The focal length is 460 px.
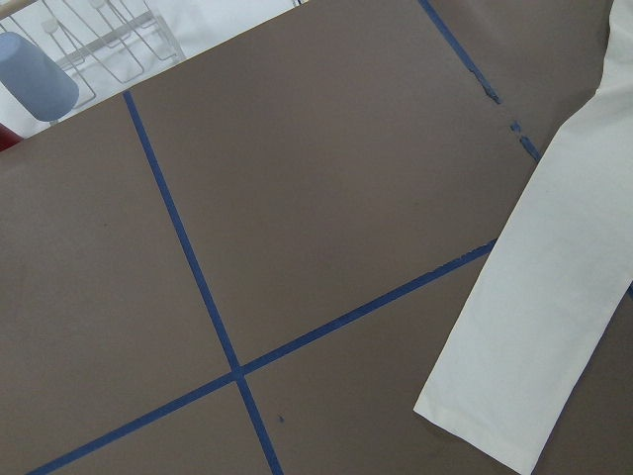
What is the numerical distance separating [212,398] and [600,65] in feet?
1.917

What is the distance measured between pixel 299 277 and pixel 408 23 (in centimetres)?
35.6

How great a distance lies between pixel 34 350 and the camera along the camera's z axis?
1.725 feet

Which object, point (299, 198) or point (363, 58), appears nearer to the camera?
point (299, 198)

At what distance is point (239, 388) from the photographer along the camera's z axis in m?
0.486

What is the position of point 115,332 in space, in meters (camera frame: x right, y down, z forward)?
(-0.228, 0.104, 0.521)

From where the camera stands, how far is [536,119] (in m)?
0.532

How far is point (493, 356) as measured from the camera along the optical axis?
0.465m

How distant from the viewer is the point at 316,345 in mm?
489

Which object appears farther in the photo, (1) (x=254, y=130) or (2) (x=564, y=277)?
(1) (x=254, y=130)

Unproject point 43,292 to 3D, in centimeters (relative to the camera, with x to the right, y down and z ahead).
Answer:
(-32.5, 6.2, 54.5)

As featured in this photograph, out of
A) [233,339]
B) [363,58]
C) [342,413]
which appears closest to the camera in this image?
[342,413]

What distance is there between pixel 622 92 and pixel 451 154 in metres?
0.208

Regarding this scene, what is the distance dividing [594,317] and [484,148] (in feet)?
0.700

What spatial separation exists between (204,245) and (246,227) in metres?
0.054

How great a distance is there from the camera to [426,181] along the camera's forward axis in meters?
0.527

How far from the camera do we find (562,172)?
0.510 meters

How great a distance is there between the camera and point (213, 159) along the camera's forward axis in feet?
1.862

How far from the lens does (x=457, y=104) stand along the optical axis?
1.801 ft

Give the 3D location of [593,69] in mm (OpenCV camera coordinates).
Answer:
(327, -201, 540)

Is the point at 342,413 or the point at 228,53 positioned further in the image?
the point at 228,53

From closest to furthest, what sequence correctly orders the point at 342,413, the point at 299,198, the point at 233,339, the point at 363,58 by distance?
the point at 342,413 < the point at 233,339 < the point at 299,198 < the point at 363,58

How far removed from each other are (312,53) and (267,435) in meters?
0.460
